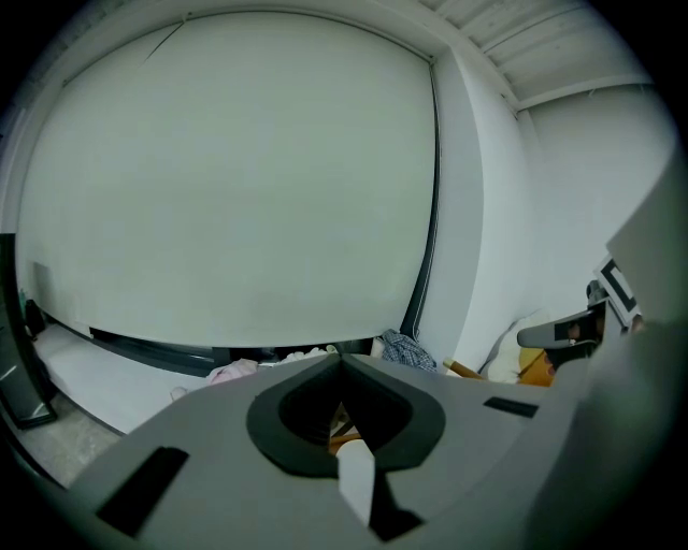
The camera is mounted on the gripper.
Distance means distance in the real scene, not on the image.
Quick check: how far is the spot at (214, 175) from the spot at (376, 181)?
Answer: ~573 millimetres
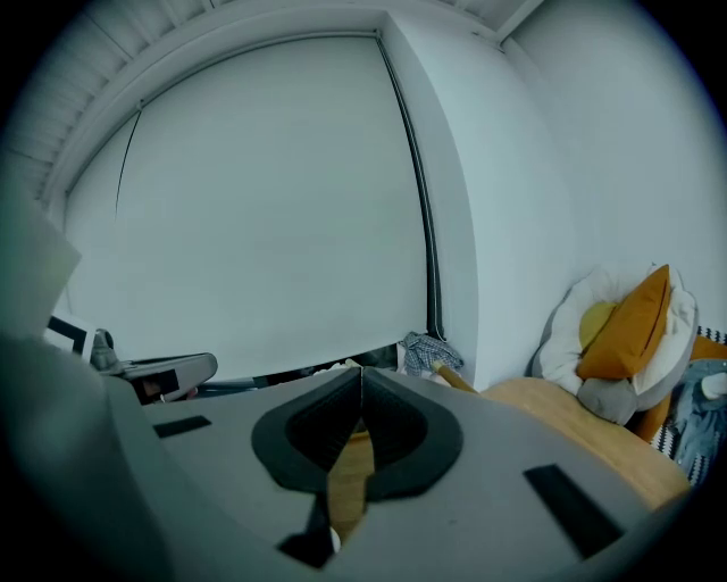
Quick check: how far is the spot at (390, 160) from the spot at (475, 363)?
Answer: ~897 millimetres
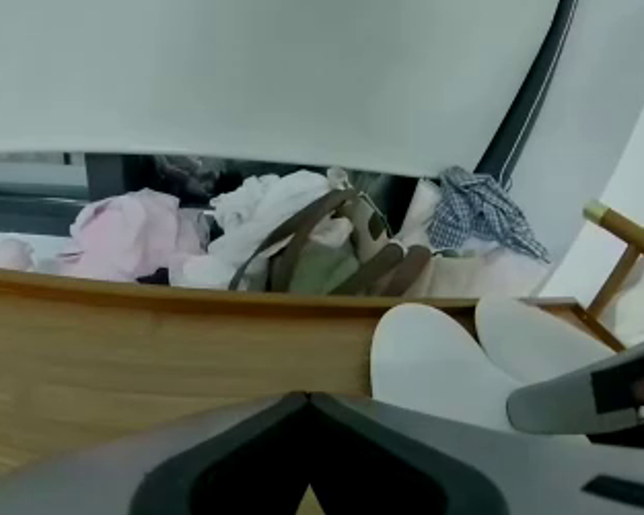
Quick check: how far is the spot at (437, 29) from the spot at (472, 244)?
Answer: ~432 millimetres
